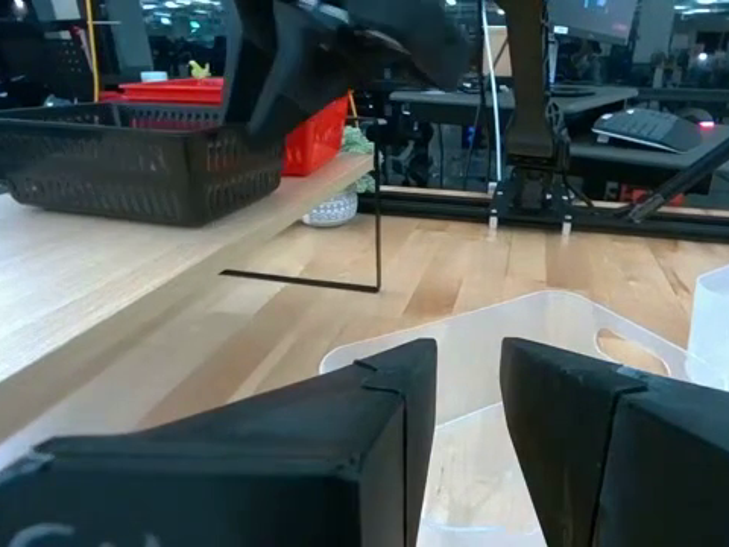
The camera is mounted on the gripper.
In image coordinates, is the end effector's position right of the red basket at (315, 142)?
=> yes
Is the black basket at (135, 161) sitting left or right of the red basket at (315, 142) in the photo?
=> left
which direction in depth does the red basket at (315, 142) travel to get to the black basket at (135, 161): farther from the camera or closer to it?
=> closer
